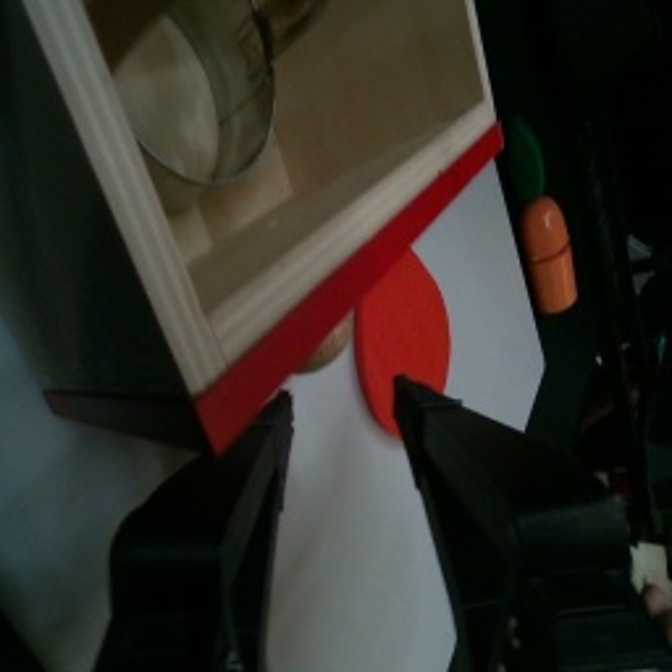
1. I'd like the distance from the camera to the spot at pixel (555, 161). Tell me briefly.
It's 46.3 cm away.
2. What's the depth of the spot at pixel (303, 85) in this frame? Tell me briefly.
14.0 cm, roughly.
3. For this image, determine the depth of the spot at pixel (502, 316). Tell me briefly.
Somewhere near 31.7 cm.
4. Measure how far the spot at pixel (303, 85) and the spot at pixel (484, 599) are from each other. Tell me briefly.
Best guess: 13.0 cm.
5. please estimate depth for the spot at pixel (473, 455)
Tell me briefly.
Looks like 9.0 cm.
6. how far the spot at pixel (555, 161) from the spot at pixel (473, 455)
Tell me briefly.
Estimated: 46.4 cm.
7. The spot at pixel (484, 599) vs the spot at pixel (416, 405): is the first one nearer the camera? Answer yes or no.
Yes.
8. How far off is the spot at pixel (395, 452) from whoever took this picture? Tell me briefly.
The camera is 20.7 cm from the spot at pixel (395, 452).
